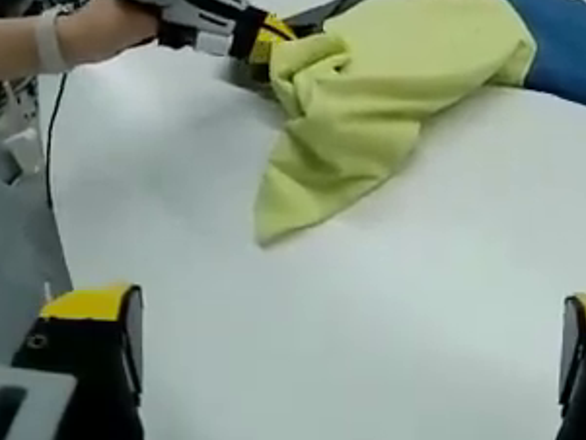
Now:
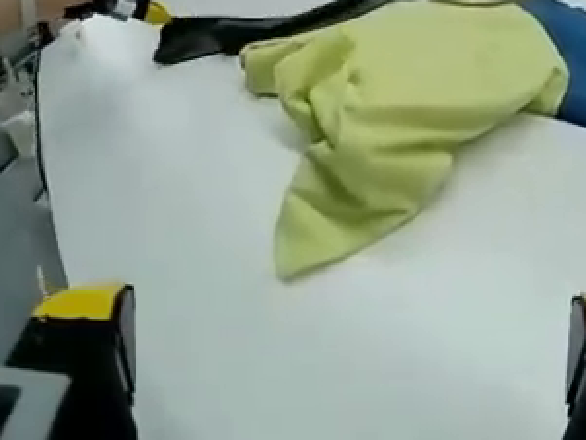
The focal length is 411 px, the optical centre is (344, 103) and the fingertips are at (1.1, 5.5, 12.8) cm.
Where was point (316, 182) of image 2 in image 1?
[292, 153]
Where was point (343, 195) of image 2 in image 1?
[317, 163]
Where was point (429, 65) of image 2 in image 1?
[404, 48]
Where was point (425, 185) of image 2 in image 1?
[395, 152]
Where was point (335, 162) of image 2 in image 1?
[308, 132]
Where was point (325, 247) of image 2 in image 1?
[300, 213]
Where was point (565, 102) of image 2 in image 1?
[531, 72]
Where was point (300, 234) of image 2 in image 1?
[278, 202]
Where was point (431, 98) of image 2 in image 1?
[398, 71]
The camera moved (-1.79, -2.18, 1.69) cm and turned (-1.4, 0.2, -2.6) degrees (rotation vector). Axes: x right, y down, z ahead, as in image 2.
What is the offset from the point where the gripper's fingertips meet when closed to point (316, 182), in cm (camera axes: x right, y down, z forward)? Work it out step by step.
Same point in image 1: (292, 153)
Lens distortion: small
With the camera's turn undone = (292, 153) rotated by (1.4, -0.2, 2.6) degrees = (289, 140)
Shift in y = 140 - 182 = -42 px
Pixels from centre = 140 - 103 = 37 px
Depth = (focal length · move down - pixels from centre · move ahead) / shift = (411 · (-2.18) - 37 · 1.69) / (-42) = (-895.98 - 62.53) / (-42) = -958.51 / (-42) = 22.8 cm
Right of the camera = (x - centre x) · depth / focal length = (316 - 344) · 22.8 / 411 = -1.6 cm
Down from the camera = (y - centre y) · depth / focal length = (182 - 103) · 22.8 / 411 = 4.4 cm
Offset = (right, down, depth) - fingertips = (-1.6, 4.4, 22.8) - (1.1, 5.5, 12.8) = (-2.7, -1.1, 10.0) cm
Would the fingertips close on that exact spot? no
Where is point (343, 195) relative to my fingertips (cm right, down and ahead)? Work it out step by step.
Same point in image 1: (317, 163)
Lens distortion: small
With the camera's turn undone = (317, 163) rotated by (1.4, -0.2, 2.6) degrees = (313, 151)
Shift in y = 151 - 195 = -44 px
Pixels from centre = 151 - 103 = 48 px
Depth = (focal length · move down - pixels from centre · move ahead) / shift = (411 · (-2.18) - 48 · 1.69) / (-44) = (-895.98 - 81.12) / (-44) = -977.1 / (-44) = 22.2 cm
Right of the camera = (x - centre x) · depth / focal length = (343 - 344) · 22.2 / 411 = -0.1 cm
Down from the camera = (y - centre y) · depth / focal length = (195 - 103) · 22.2 / 411 = 5.0 cm
Offset = (right, down, depth) - fingertips = (-0.1, 5.0, 22.2) - (1.1, 5.5, 12.8) = (-1.2, -0.5, 9.4) cm
Would the fingertips close on that exact spot? no
